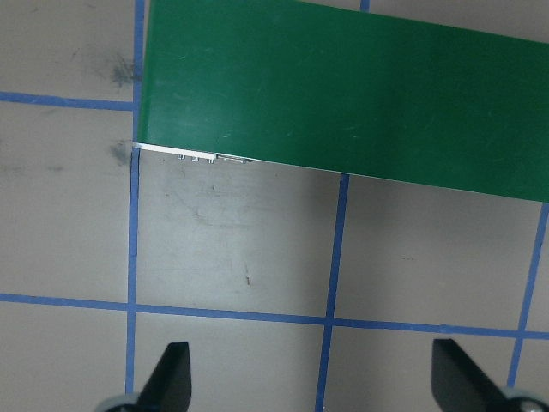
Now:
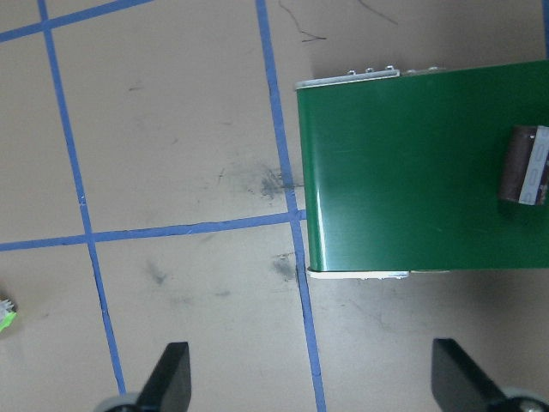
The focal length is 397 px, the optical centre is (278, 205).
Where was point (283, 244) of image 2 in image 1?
[123, 130]
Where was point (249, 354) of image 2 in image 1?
[72, 229]
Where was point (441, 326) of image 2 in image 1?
[247, 224]
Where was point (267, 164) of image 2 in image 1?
[121, 53]
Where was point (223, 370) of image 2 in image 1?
[43, 242]
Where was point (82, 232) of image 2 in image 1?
out of view
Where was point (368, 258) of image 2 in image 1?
[189, 138]
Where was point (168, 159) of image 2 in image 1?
[24, 25]
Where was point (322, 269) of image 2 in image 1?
[145, 141]
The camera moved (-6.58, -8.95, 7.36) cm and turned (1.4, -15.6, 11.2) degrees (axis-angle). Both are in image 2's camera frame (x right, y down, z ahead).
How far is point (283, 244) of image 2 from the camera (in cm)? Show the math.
In image 1: (123, 130)
Lens distortion: small
Corrected for the turn = (123, 130) rotated by (-1.4, 15.6, -11.2) degrees = (228, 164)
Shift in y = 164 − 244 = -80 px
Pixels from centre = 164 − 205 = -41 px
Depth = (focal length × move down − pixels from centre × move ahead) ÷ shift = (397 × (-8.95) − (-41) × 7.36) ÷ (-80) = (-3553.15 − (-301.76)) ÷ (-80) = -3251.39 ÷ (-80) = 40.6 cm
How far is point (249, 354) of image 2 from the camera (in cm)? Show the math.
In image 1: (72, 229)
Lens distortion: small
Corrected for the turn = (72, 229) rotated by (-1.4, 15.6, -11.2) degrees = (202, 262)
Shift in y = 262 − 354 = -92 px
Pixels from centre = 262 − 205 = 57 px
Depth = (focal length × move down − pixels from centre × move ahead) ÷ shift = (397 × (-8.95) − 57 × 7.36) ÷ (-92) = (-3553.15 − 419.52) ÷ (-92) = -3972.67 ÷ (-92) = 43.2 cm
